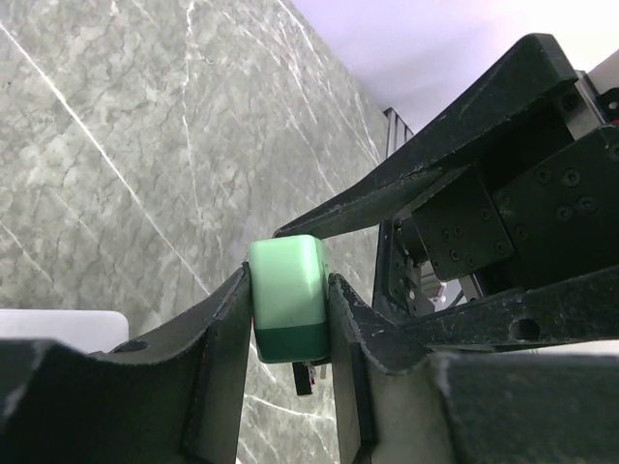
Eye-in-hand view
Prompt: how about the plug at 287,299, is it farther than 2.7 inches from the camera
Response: yes

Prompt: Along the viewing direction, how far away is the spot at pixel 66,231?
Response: 8.5 inches

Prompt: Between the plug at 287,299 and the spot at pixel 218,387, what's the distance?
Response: 1.8 inches

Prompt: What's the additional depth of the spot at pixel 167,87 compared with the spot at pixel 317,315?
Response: 7.1 inches

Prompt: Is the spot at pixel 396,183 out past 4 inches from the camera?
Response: yes

